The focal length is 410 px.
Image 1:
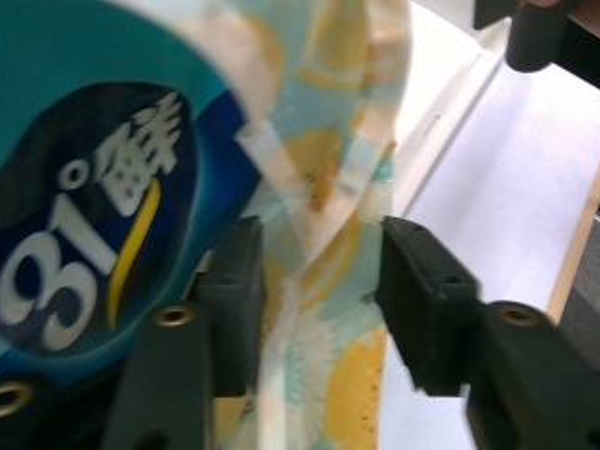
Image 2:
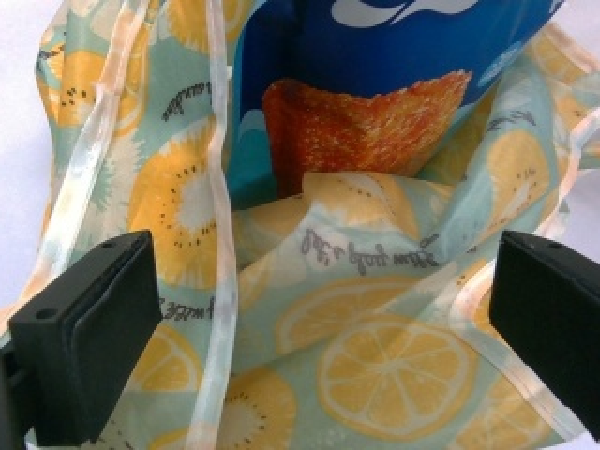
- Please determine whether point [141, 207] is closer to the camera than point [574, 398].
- No.
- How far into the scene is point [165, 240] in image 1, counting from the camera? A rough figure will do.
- 11 cm.
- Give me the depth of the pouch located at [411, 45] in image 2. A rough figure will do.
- 10 cm.
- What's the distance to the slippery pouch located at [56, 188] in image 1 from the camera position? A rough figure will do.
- 8 cm.
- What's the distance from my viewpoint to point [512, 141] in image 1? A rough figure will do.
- 41 cm.
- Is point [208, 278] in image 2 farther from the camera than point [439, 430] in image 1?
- No.
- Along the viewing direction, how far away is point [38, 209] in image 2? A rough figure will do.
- 18 cm.
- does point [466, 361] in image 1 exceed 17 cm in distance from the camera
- No.
